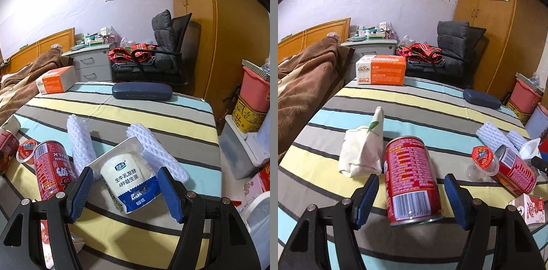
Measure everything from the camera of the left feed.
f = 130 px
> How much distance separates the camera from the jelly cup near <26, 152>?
14.3 cm
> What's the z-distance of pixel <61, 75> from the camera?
31.4 cm
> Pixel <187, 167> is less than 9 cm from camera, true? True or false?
False
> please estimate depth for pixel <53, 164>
11.8 cm
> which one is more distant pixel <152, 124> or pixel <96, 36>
Pixel <96, 36>
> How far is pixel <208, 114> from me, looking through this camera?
26.2 cm
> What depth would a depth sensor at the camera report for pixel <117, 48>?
61.9 cm
